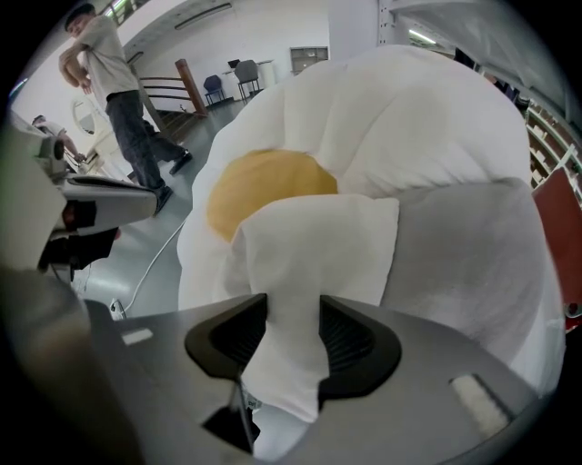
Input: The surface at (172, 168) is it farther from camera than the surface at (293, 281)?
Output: Yes.
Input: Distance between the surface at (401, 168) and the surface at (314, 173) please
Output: 0.238m.
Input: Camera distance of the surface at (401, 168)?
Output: 0.157m.
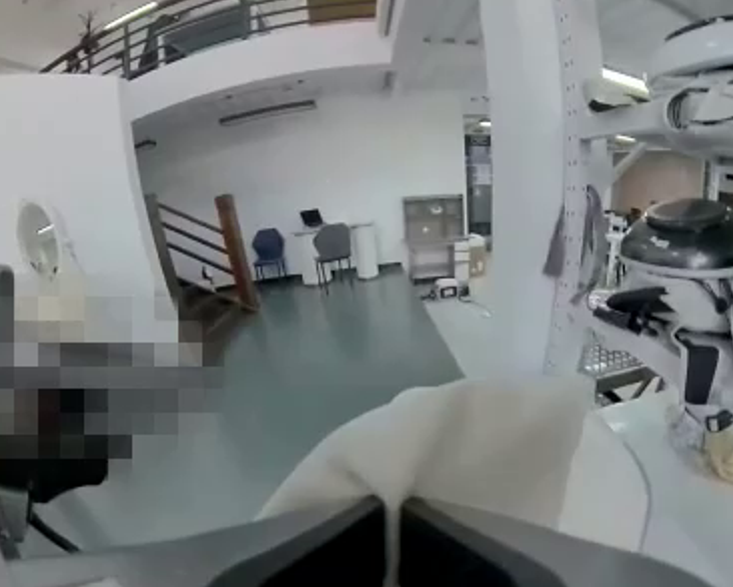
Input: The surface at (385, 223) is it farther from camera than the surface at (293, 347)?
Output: Yes.
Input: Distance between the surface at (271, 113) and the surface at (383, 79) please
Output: 1.372m.
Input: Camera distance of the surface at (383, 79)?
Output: 3.443m.
